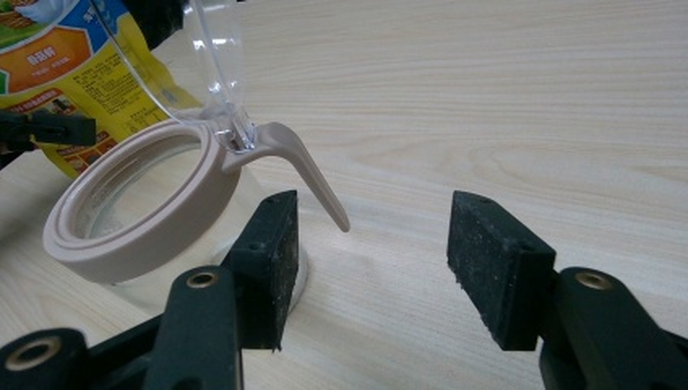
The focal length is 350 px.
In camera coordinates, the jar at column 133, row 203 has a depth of 17.2 centimeters.
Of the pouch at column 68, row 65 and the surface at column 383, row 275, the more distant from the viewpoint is the pouch at column 68, row 65.
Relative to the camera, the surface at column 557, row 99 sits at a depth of 22.7 centimeters.
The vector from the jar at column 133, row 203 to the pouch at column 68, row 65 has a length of 19.6 centimeters.
